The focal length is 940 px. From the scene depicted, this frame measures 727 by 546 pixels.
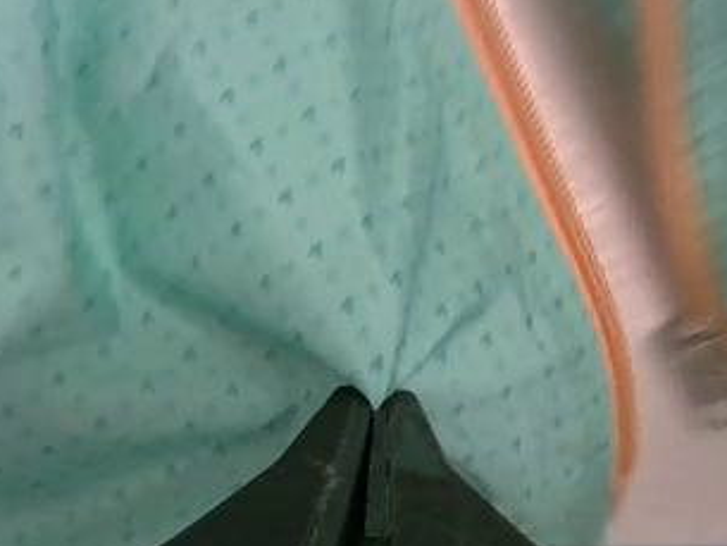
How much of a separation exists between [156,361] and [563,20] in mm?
107

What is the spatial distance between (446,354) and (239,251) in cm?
4.1

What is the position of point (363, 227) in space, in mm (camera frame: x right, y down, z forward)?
(1, -8, 170)

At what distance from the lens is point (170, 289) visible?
0.18 m

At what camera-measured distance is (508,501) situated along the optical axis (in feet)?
0.53

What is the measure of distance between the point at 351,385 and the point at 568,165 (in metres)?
0.07

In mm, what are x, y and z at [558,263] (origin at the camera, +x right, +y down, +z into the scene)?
(37, -2, 175)

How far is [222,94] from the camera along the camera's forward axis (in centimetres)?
17.3

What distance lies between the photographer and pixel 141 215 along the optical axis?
0.578 feet

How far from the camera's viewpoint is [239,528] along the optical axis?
0.09 metres

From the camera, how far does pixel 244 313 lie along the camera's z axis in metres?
0.17

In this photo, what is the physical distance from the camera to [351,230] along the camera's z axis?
17.0 centimetres

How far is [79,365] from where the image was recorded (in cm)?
17.8

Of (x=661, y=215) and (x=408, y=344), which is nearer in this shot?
(x=408, y=344)

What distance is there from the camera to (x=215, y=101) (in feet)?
0.57

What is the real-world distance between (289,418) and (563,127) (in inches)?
3.19

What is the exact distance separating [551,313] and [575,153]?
4.0 cm

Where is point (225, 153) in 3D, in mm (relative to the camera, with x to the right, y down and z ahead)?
(-24, -22, 171)

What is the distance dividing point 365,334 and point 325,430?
0.04 m
